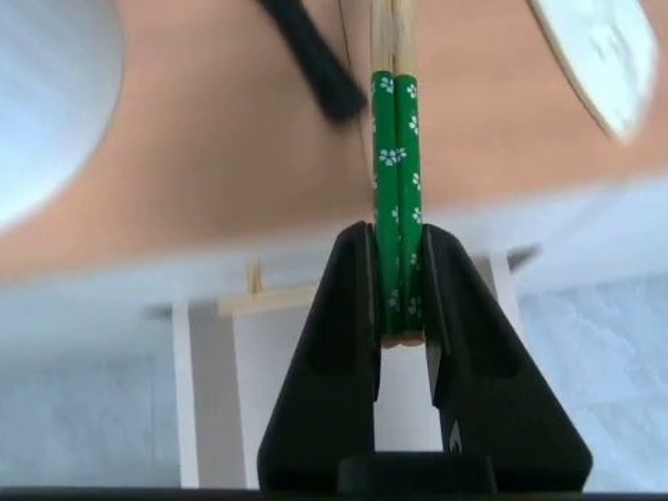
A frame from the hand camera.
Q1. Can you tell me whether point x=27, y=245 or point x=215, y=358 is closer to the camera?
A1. Point x=27, y=245

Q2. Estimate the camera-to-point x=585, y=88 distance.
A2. 22.4 centimetres

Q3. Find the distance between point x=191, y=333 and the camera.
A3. 47.2 centimetres

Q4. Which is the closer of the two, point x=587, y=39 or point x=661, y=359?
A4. Point x=587, y=39

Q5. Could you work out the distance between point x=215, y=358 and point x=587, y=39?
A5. 46.0 centimetres

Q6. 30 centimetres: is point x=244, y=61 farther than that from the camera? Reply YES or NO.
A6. NO

